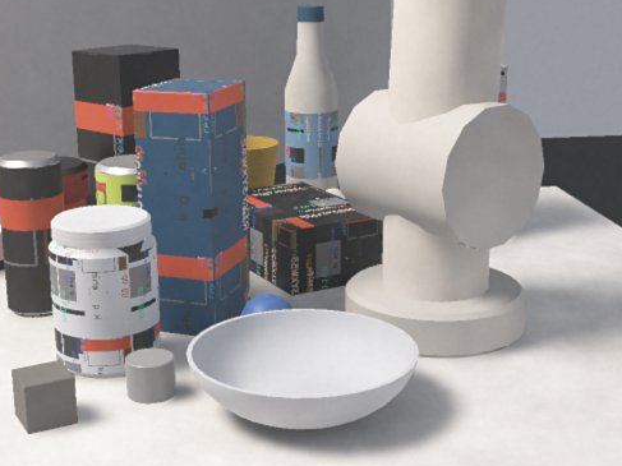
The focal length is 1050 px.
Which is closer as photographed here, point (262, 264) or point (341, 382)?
point (341, 382)

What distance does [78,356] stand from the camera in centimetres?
74.3

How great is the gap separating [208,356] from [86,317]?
0.092 meters

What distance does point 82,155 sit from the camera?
99.0 cm

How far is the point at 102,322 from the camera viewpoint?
733mm

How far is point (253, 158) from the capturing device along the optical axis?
1.089 m

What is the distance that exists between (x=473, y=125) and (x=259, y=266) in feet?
0.975

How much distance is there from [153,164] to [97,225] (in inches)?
3.56

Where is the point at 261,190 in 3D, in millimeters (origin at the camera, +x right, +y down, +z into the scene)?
(-50, -42, 1043)

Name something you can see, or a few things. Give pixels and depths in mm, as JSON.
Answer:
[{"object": "box", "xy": [196, 198], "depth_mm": 796}, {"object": "bowl", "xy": [303, 365], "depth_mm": 753}, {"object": "jar", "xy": [104, 287], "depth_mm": 727}, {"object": "cylinder", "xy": [150, 375], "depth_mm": 704}]

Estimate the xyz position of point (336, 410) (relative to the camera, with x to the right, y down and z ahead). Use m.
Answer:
(0.015, 0.107, 0.634)

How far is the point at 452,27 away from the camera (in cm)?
74.9

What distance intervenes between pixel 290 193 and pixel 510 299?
0.973ft

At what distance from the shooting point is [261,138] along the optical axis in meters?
1.150

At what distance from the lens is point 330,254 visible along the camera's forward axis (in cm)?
93.1

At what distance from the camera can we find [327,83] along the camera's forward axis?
1163 millimetres
